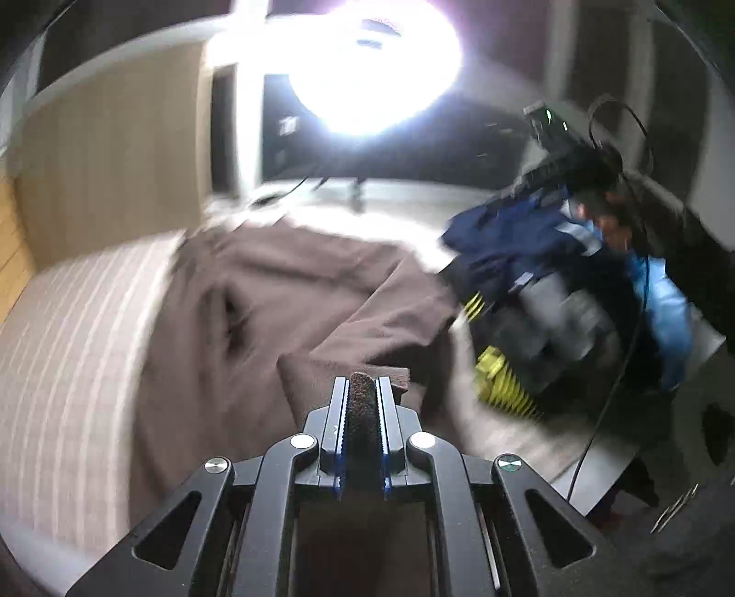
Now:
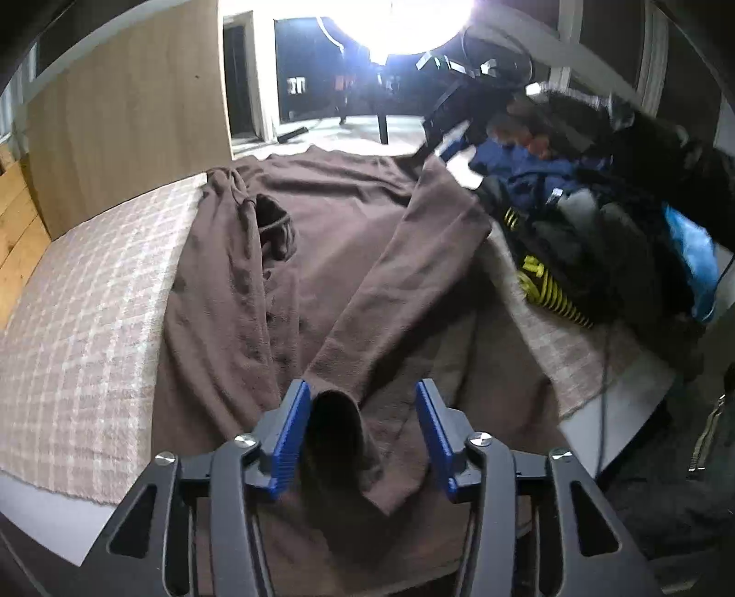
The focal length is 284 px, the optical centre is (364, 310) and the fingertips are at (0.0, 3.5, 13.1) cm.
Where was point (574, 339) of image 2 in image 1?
[523, 435]
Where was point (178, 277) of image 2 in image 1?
[150, 353]
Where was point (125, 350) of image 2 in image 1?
[102, 417]
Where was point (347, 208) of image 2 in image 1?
[310, 298]
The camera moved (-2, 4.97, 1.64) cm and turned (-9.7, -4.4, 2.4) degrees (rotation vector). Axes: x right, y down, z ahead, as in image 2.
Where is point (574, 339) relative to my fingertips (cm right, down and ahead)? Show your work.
Match in image 1: (523, 435)
Lens distortion: too large to triangulate
Depth ≈ 22.6 cm
Right of the camera ≈ 21.0 cm
Down from the camera ≈ 2.9 cm
From the fingertips = (right, down, depth) - fingertips = (21.0, 2.9, 22.6) - (0.0, 3.5, 13.1) = (21.0, -0.6, 9.5) cm
Is that point where the fingertips would close? no
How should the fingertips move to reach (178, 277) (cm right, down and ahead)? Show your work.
Match in image 1: (150, 353)
Lens distortion: too large to triangulate
Depth ≈ 22.6 cm
Right of the camera ≈ -17.7 cm
Down from the camera ≈ -3.1 cm
From the fingertips = (right, down, depth) - fingertips = (-17.7, -3.1, 22.6) - (0.0, 3.5, 13.1) = (-17.7, -6.6, 9.5) cm
Is that point where the fingertips would close? no
